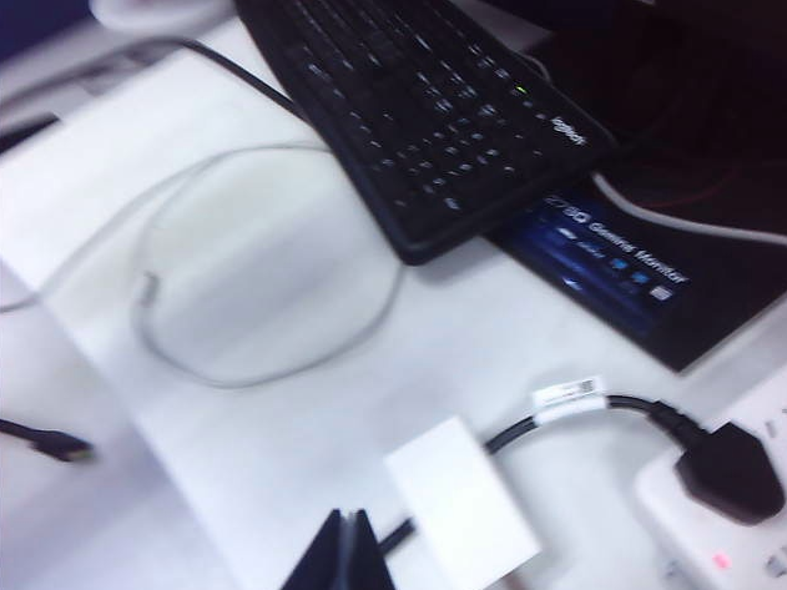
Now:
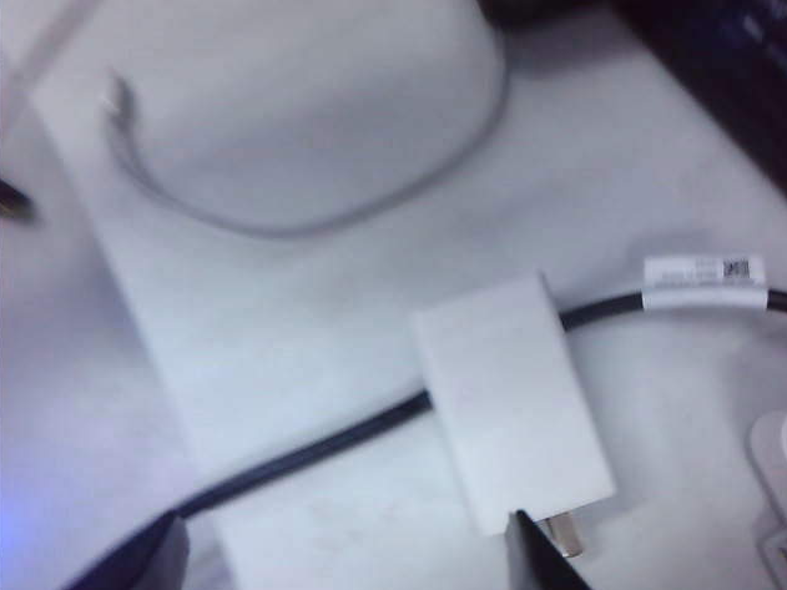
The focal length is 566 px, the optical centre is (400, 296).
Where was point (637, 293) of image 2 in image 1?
[530, 417]
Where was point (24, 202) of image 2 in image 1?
[85, 447]
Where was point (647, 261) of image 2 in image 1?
[534, 393]
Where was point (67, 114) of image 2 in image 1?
[121, 374]
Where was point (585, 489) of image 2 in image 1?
[518, 552]
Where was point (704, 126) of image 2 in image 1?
[553, 297]
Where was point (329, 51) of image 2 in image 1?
[300, 296]
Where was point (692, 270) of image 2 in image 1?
[562, 393]
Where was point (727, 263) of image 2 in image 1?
[581, 384]
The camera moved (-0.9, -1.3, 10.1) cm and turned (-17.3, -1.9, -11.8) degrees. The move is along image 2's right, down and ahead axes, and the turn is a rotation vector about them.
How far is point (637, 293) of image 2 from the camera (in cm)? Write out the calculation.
Match in image 1: (530, 417)
Lens distortion: small
Without the rotation = (530, 417) rotated by (17.3, 1.9, 11.8) degrees = (537, 271)
Parallax in x = 537 − 637 = -100 px
Pixels from centre = 537 − 400 = 137 px
Depth = (focal length × move right − pixels from centre × move ahead) / parallax = (566 × (-0.9) − 137 × 10.1) / (-100) = (-509.4 − 1383.7) / (-100) = -1893.1 / (-100) = 18.9 cm
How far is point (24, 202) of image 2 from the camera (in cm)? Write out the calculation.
Match in image 1: (85, 447)
Lens distortion: small
Without the rotation = (85, 447) rotated by (17.3, 1.9, 11.8) degrees = (108, 210)
Parallax in x = 108 − 24 = 84 px
Pixels from centre = 108 − 400 = -292 px
Depth = (focal length × move right − pixels from centre × move ahead) / parallax = (566 × (-0.9) − (-292) × 10.1) / 84 = (-509.4 − (-2949.2)) / 84 = 2439.8 / 84 = 29.0 cm
